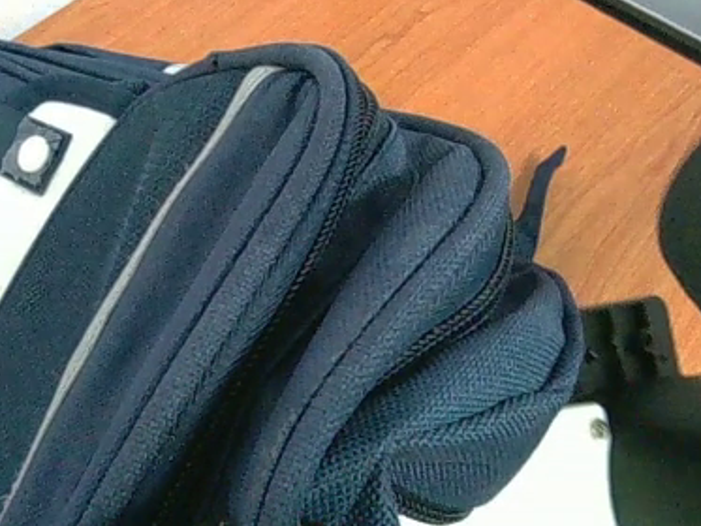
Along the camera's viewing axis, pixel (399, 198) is 11.7 cm out.
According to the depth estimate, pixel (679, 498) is 18.0 cm from the camera.
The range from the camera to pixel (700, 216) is 13.3 cm.
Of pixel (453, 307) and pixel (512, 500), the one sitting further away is pixel (512, 500).
